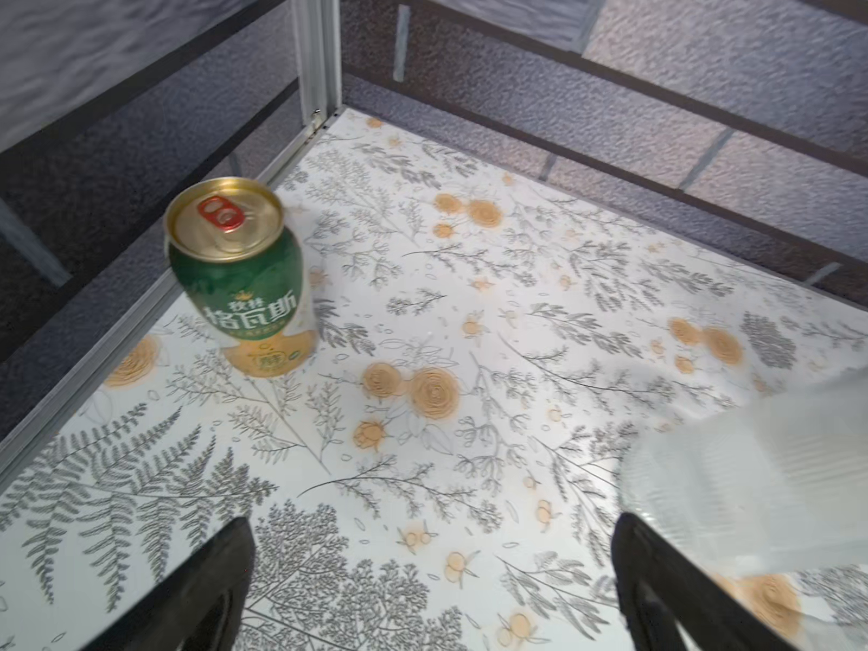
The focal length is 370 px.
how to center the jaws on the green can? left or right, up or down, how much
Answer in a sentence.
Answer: You'd go 9.2 cm to the left and 3.9 cm up.
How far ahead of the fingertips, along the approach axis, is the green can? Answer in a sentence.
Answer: That'd be 10.7 cm.
